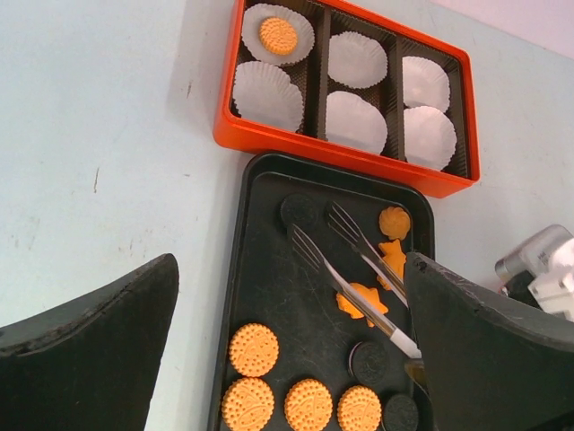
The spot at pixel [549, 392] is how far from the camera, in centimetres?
6 centimetres

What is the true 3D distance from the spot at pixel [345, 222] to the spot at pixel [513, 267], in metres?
0.25 metres

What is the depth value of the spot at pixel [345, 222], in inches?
18 inches

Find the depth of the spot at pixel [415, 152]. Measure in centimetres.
51 centimetres

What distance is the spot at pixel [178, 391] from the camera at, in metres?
0.34 metres

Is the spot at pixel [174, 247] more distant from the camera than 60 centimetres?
no

